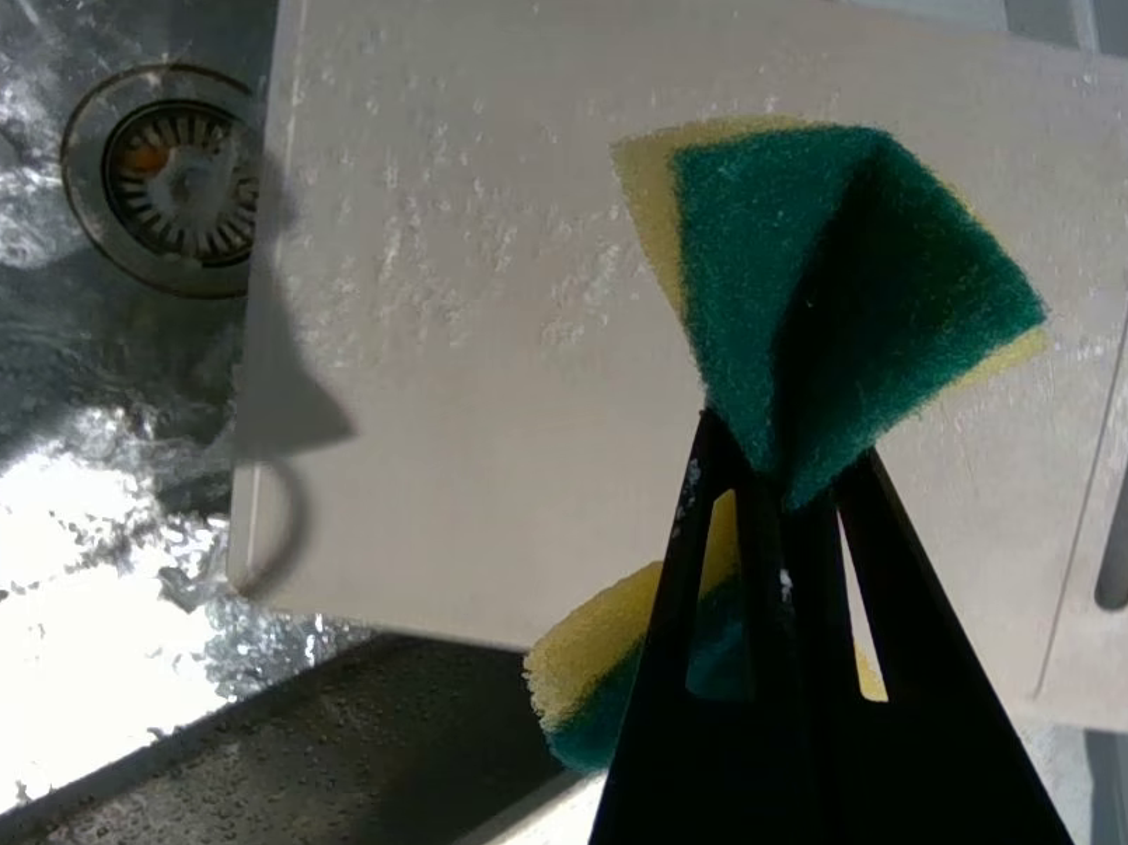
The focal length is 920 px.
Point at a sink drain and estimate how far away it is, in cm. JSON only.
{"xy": [164, 128], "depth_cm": 46.7}
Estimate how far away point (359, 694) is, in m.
0.469
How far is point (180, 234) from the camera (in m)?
0.469
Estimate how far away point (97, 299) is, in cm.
44.6
